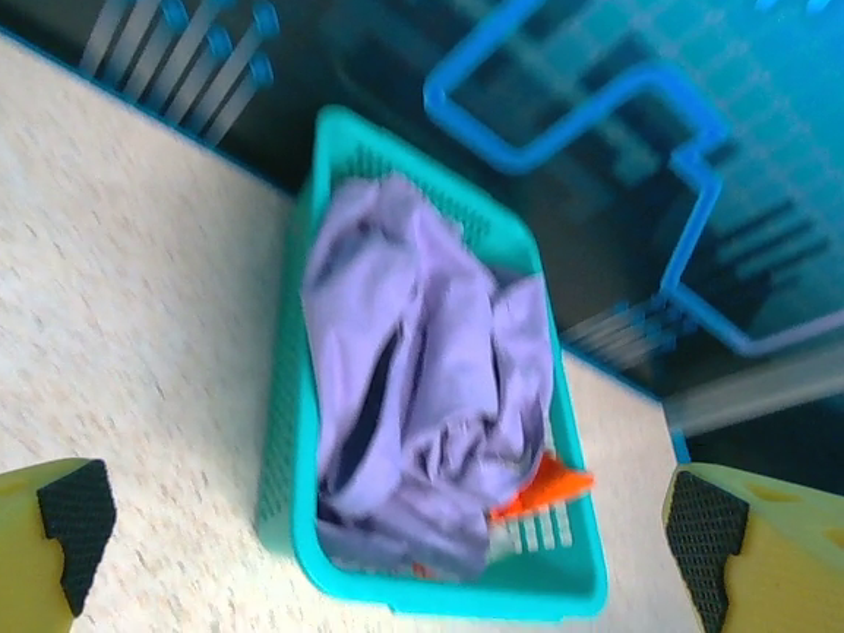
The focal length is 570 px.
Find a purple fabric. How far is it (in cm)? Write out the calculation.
Location: (432, 348)
Edges: (418, 191), (443, 571)
Size in the image = √((443 − 418)² + (571 − 191)²) = 381 px
Physical size ≈ 25.4 cm
Distance from the camera = focal length × physical size ÷ size in the image = 570 × 25.4 ÷ 381 = 38.0 cm
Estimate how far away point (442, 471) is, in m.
0.389
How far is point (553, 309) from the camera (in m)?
0.693
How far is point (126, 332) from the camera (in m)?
0.371
